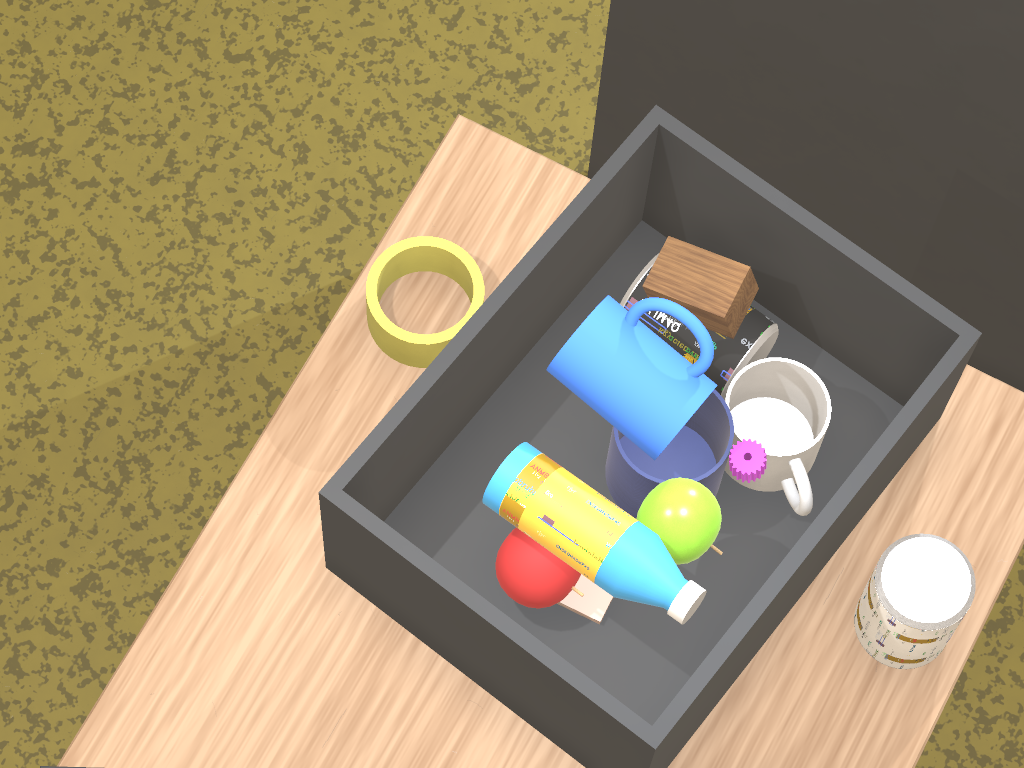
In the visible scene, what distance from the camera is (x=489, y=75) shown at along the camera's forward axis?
3.076 metres

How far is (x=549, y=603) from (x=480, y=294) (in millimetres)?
257

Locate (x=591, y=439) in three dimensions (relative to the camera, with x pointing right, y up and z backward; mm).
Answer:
(62, -44, -2119)

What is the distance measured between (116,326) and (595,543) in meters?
1.142

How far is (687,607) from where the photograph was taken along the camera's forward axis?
6.301 feet

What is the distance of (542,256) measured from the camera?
1994 millimetres

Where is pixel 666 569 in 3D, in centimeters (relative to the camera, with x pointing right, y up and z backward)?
(11.0, -13.2, -192.8)

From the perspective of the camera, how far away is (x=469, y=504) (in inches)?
82.50

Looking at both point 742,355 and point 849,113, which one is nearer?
point 742,355

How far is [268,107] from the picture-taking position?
10.010ft

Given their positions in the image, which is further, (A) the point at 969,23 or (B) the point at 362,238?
(B) the point at 362,238

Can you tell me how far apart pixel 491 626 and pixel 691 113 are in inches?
39.91

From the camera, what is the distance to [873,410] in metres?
2.137

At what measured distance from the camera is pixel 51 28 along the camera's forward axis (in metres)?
3.080

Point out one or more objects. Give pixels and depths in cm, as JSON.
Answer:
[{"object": "block", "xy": [703, 285], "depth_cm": 204.1}, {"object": "can", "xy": [914, 601], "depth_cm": 196.5}]

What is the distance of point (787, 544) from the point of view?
82.36 inches

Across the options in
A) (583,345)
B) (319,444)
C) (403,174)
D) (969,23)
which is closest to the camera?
(583,345)

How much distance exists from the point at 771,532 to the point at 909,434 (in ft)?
0.512
